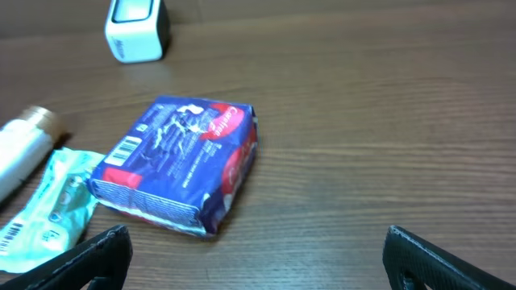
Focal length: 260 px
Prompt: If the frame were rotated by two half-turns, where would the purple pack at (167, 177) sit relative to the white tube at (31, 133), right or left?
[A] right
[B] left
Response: A

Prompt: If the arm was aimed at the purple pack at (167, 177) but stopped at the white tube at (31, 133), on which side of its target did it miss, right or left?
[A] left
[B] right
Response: A

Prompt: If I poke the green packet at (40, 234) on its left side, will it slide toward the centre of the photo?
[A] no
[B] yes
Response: B

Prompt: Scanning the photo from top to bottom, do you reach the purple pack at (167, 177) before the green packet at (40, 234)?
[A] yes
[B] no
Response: A

